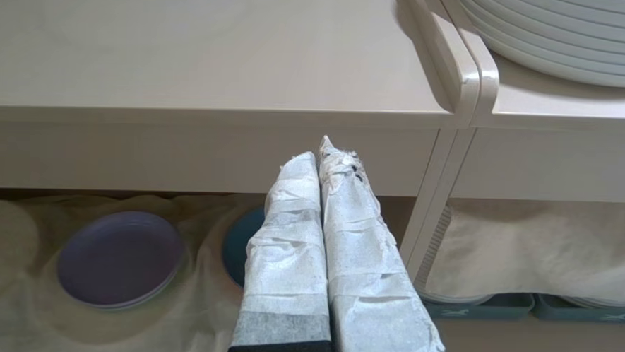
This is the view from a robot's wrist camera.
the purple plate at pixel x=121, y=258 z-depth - 0.716 m
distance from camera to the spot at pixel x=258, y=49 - 0.400 m
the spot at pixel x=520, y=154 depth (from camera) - 0.399 m
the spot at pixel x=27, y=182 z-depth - 0.392 m
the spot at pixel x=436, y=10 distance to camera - 0.419 m
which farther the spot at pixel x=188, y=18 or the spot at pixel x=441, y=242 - the spot at pixel x=441, y=242
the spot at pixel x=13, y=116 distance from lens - 0.332 m
